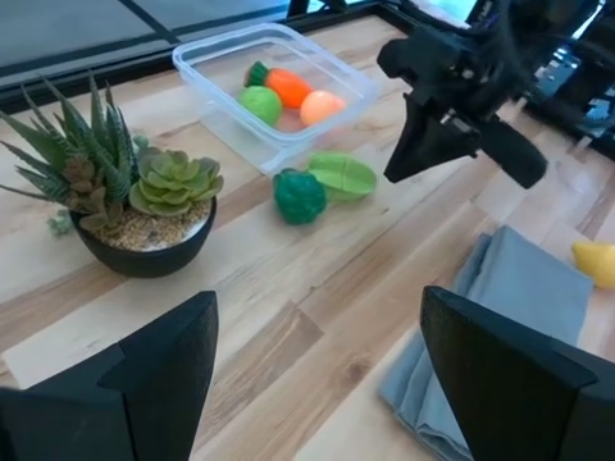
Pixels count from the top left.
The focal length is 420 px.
From the viewpoint of this photo, the surface at (181, 255) is 288mm away.
Seen from the camera, the surface at (114, 261) lies at a depth of 278mm.
Looking through the camera, the surface at (514, 249) is about 402mm away.
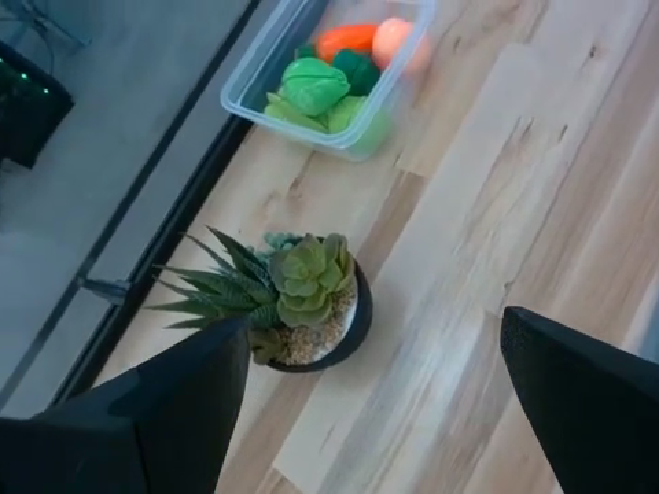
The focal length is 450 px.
From the viewpoint of this photo, the surface at (396, 122) is 423mm away.
Seen from the camera, the surface at (203, 346) lies at a depth of 85mm.
Looking through the camera, the surface at (516, 44) is about 398mm away.
